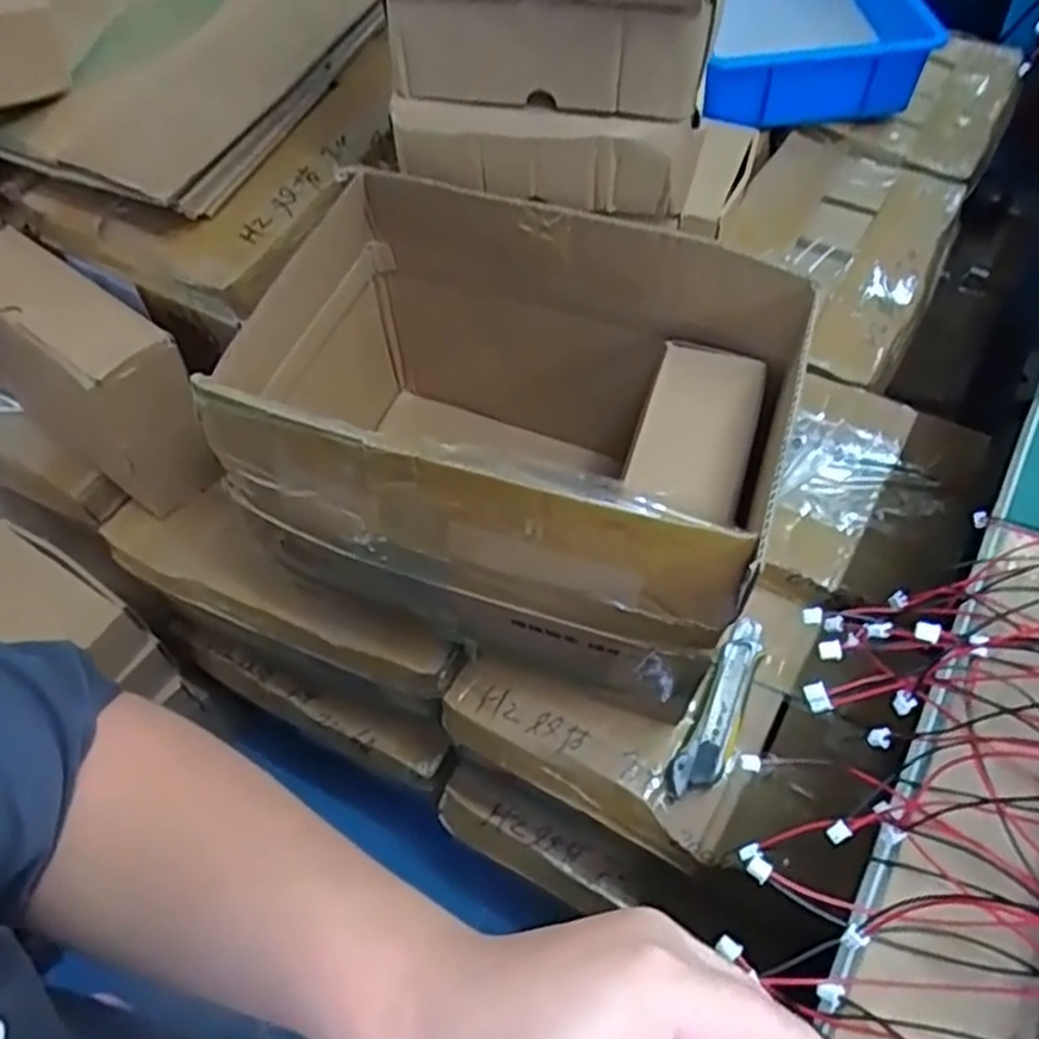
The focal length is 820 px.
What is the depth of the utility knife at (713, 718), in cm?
63.2
